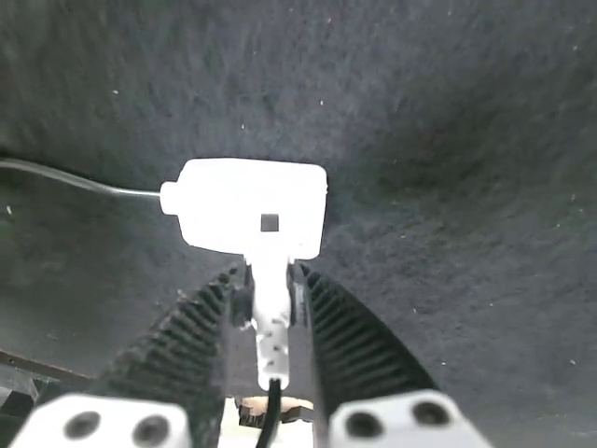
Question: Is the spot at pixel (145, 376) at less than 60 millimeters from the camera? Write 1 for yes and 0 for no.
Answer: 0

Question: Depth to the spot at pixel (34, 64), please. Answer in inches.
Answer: around 4.9 inches

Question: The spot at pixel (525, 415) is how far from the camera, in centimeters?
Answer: around 23.9 centimeters

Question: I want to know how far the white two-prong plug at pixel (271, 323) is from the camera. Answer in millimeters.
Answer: around 129 millimeters

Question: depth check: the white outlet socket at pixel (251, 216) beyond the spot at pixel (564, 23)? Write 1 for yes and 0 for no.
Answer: 1

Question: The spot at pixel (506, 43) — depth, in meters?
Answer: around 0.109 meters

